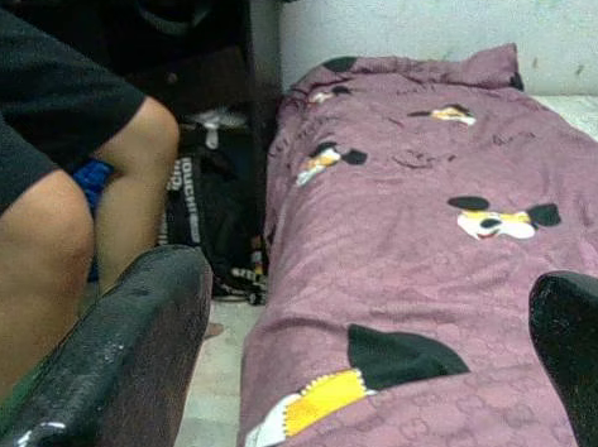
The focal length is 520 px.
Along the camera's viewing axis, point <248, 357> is 500 mm out.
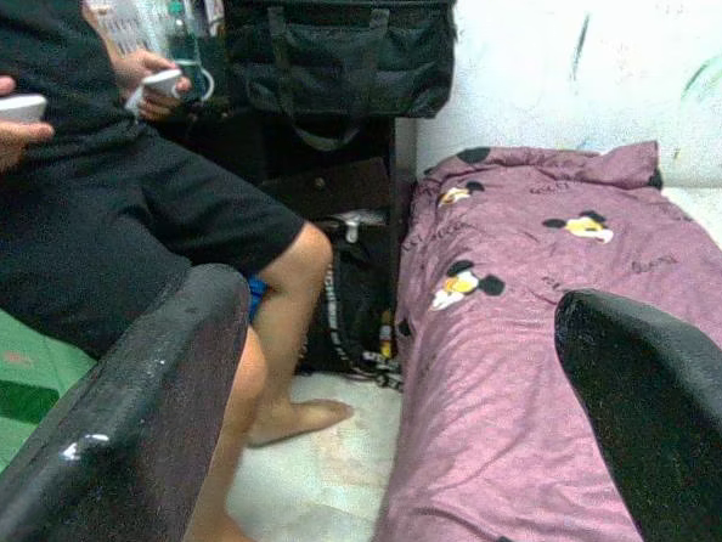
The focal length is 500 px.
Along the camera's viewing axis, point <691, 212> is 1111 mm out.
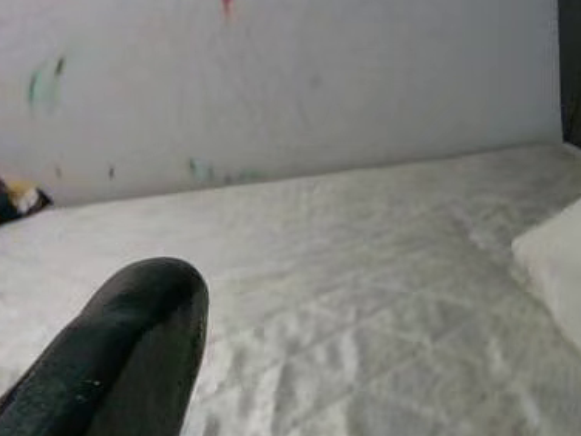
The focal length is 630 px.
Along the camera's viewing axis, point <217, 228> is 1113 mm out.
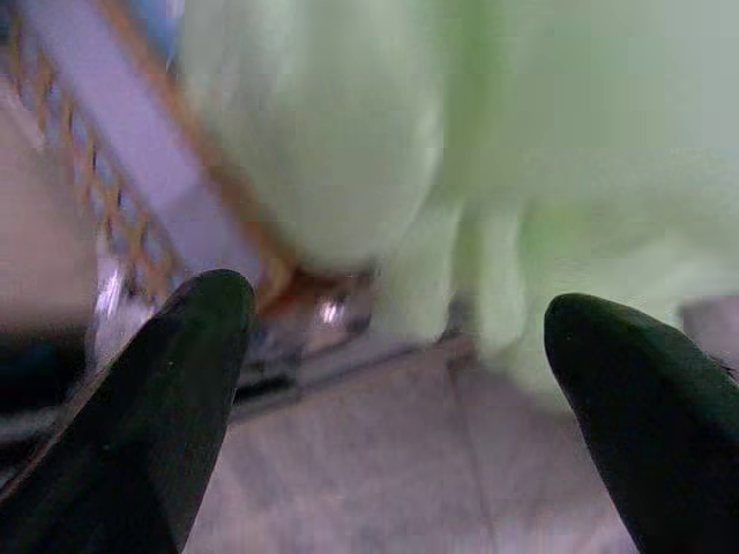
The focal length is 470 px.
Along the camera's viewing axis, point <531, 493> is 624 mm out.
